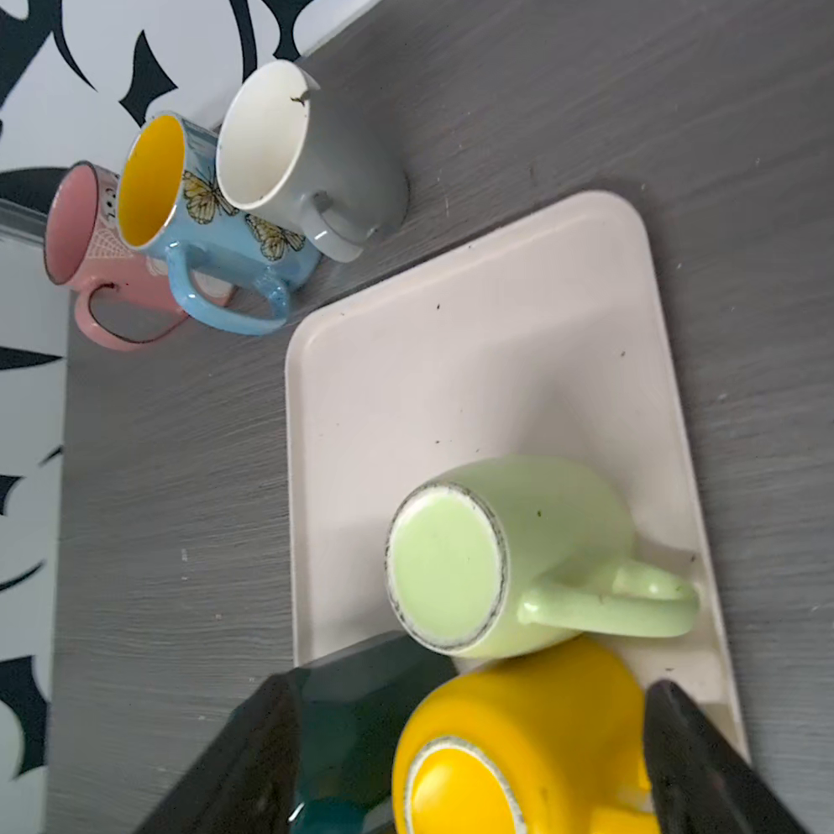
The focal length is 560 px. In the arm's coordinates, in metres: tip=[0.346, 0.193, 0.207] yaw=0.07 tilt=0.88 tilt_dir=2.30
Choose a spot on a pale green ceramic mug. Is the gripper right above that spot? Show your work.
Pale green ceramic mug: pixel (512, 566)
Spot straight below the gripper: (738, 582)
Offset right in the image: about -0.049 m
Offset up in the image: about 0.011 m
Image right, in the arm's axes = (cos(yaw), sin(yaw)) = (cos(0.07), sin(0.07)) = (0.998, 0.070)
Image up, in the arm's axes = (-sin(yaw), cos(yaw)) = (-0.070, 0.998)
Move = offset right * image right + offset up * image up = -0.049 * (0.998, 0.070) + 0.011 * (-0.070, 0.998) = (-0.050, 0.008) m
New position = tip + move = (0.346, 0.193) + (-0.050, 0.008) = (0.296, 0.201) m
Distance to move = sqrt((-0.050)^2 + 0.008^2) = 0.051 m
Lined up (within 0.02 m)? 0.051 >= 0.02, so no
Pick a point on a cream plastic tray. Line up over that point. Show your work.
Cream plastic tray: pixel (506, 349)
Spot straight below the gripper: (738, 582)
Offset right in the image: about -0.114 m
Offset up in the image: about 0.112 m
Image right, in the arm's axes = (cos(yaw), sin(yaw)) = (cos(0.07), sin(0.07)) = (0.998, 0.070)
Image up, in the arm's axes = (-sin(yaw), cos(yaw)) = (-0.070, 0.998)
Move = offset right * image right + offset up * image up = -0.114 * (0.998, 0.070) + 0.112 * (-0.070, 0.998) = (-0.122, 0.104) m
New position = tip + move = (0.346, 0.193) + (-0.122, 0.104) = (0.224, 0.297) m
Distance to move = sqrt((-0.122)^2 + 0.104^2) = 0.160 m
Lined up before moving (within 0.02 m)? 0.160 >= 0.02, so no
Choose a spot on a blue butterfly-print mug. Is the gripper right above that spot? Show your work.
Blue butterfly-print mug: pixel (181, 223)
Spot straight below the gripper: (738, 582)
Offset right in the image: about -0.272 m
Offset up in the image: about 0.183 m
Image right, in the arm's axes = (cos(yaw), sin(yaw)) = (cos(0.07), sin(0.07)) = (0.998, 0.070)
Image up, in the arm's axes = (-sin(yaw), cos(yaw)) = (-0.070, 0.998)
Move = offset right * image right + offset up * image up = -0.272 * (0.998, 0.070) + 0.183 * (-0.070, 0.998) = (-0.284, 0.164) m
New position = tip + move = (0.346, 0.193) + (-0.284, 0.164) = (0.062, 0.357) m
Distance to move = sqrt((-0.284)^2 + 0.164^2) = 0.328 m
Lined up (within 0.02 m)? 0.328 >= 0.02, so no
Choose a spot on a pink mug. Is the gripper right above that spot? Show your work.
Pink mug: pixel (92, 262)
Spot straight below the gripper: (738, 582)
Offset right in the image: about -0.374 m
Offset up in the image: about 0.182 m
Image right, in the arm's axes = (cos(yaw), sin(yaw)) = (cos(0.07), sin(0.07)) = (0.998, 0.070)
Image up, in the arm's axes = (-sin(yaw), cos(yaw)) = (-0.070, 0.998)
Move = offset right * image right + offset up * image up = -0.374 * (0.998, 0.070) + 0.182 * (-0.070, 0.998) = (-0.386, 0.155) m
New position = tip + move = (0.346, 0.193) + (-0.386, 0.155) = (-0.040, 0.348) m
Distance to move = sqrt((-0.386)^2 + 0.155^2) = 0.416 m
Lined up (within 0.02 m)? 0.416 >= 0.02, so no
